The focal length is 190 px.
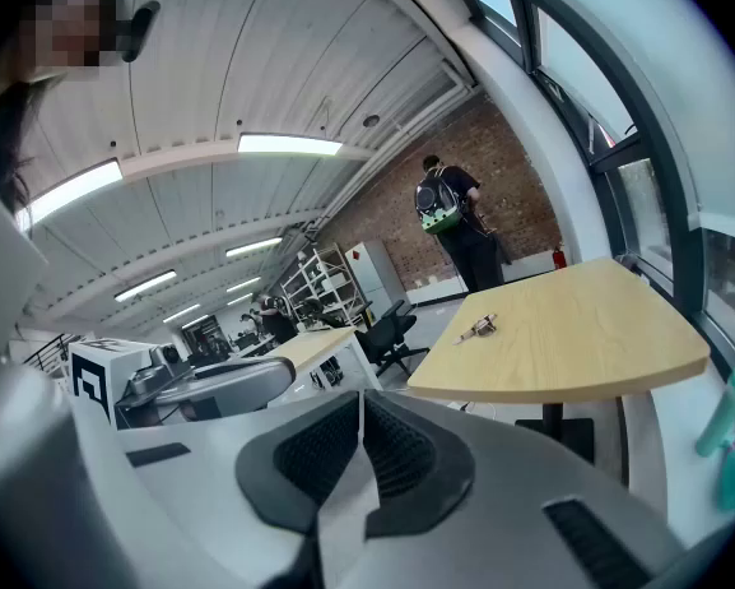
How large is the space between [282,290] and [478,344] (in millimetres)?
5970

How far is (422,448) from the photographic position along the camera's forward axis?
0.07 meters

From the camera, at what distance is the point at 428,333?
2.38m

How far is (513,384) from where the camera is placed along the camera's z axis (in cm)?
28.9

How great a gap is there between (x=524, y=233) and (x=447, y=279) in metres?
1.32

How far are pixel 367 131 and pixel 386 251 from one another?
201.6 cm

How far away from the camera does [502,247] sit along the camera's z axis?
229.2 centimetres

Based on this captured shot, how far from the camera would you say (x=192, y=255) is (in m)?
2.96

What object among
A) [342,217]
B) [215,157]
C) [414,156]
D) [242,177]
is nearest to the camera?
[215,157]

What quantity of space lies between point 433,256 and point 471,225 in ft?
5.10

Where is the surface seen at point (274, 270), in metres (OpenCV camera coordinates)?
(-2.833, -0.721, 5.488)

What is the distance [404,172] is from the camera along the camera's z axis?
2.74 m

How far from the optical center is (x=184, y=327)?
13.954ft

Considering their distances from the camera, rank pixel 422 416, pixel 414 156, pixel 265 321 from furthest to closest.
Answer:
pixel 265 321, pixel 414 156, pixel 422 416

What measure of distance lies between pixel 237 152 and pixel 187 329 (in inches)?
218.07

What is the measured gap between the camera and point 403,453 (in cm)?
7.9

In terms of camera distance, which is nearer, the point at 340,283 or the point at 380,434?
the point at 380,434

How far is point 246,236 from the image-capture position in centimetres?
364.8

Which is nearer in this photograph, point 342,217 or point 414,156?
point 414,156

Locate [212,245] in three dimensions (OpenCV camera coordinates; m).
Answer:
(-2.737, -0.870, 2.779)

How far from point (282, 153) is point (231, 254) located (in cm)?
236.0

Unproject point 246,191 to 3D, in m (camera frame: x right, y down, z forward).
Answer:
(-1.775, -1.517, 2.350)

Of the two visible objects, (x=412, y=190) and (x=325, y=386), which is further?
(x=412, y=190)
